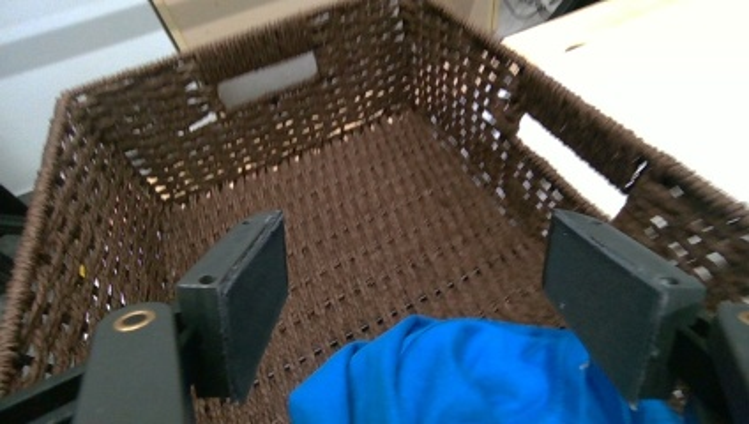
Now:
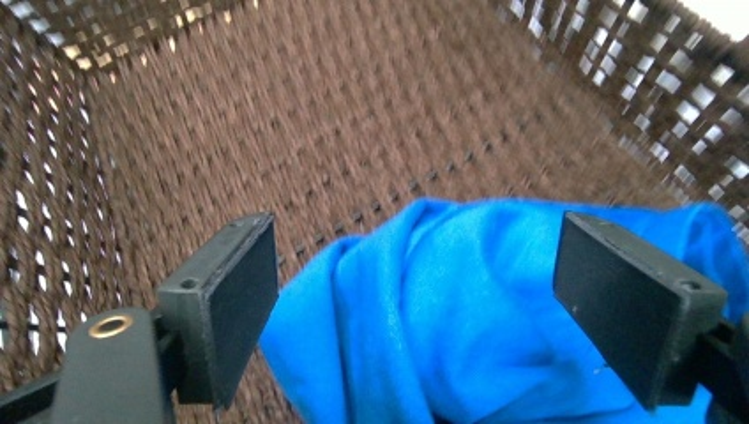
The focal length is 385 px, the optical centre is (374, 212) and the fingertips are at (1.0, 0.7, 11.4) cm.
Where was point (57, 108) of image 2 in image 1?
[136, 222]
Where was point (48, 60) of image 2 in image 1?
[145, 195]
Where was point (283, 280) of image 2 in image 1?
[302, 375]
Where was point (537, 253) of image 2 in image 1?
[500, 362]
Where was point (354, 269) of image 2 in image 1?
[363, 360]
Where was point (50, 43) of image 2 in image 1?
[147, 182]
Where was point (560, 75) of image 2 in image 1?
[518, 228]
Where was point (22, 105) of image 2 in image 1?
[118, 217]
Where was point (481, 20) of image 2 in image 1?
[461, 185]
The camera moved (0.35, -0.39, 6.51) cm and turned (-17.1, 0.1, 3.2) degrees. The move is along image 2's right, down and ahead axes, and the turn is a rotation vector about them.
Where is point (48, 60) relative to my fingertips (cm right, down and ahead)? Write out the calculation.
Same point in image 1: (145, 195)
Lens distortion: small
Without the rotation = (145, 195) rotated by (17.1, -0.1, -3.2) degrees = (127, 89)
Parallax in x = 127 - 48 = 79 px
Pixels from centre = 127 - 374 = -247 px
Depth = (focal length · move right - pixels from centre · move ahead) / parallax = (385 · 0.35 - (-247) · 6.51) / 79 = (134.75 - (-1607.97)) / 79 = 1742.72 / 79 = 22.1 cm
Right of the camera ≈ -19.0 cm
Down from the camera ≈ -8.8 cm
Offset = (right, down, depth) - fingertips = (-19.0, -8.8, 22.1) - (1.0, 0.7, 11.4) = (-20.0, -9.5, 10.7) cm
Between the fingers? no
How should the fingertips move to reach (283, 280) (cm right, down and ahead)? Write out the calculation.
Same point in image 1: (302, 375)
Lens distortion: small
Without the rotation = (302, 375) rotated by (17.1, -0.1, -3.2) degrees = (312, 255)
Parallax in x = 312 - 283 = 29 px
Pixels from centre = 312 - 374 = -62 px
Depth = (focal length · move right - pixels from centre · move ahead) / parallax = (385 · 0.35 - (-62) · 6.51) / 29 = (134.75 - (-403.62)) / 29 = 538.37 / 29 = 18.6 cm
Right of the camera = (x - centre x) · depth / focal length = (283 - 374) · 18.6 / 385 = -4.4 cm
Down from the camera = (y - centre y) · depth / focal length = (280 - 212) · 18.6 / 385 = 3.3 cm
Offset = (right, down, depth) - fingertips = (-4.4, 3.3, 18.6) - (1.0, 0.7, 11.4) = (-5.4, 2.6, 7.2) cm
Between the fingers? no
